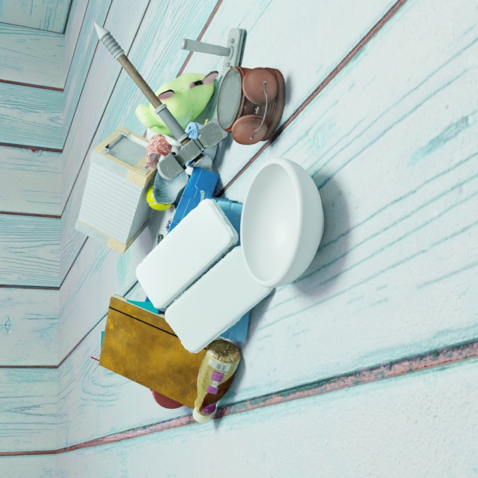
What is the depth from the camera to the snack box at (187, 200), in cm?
116.6
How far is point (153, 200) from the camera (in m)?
1.385
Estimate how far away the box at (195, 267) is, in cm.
99.4
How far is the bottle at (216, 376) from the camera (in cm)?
105.5
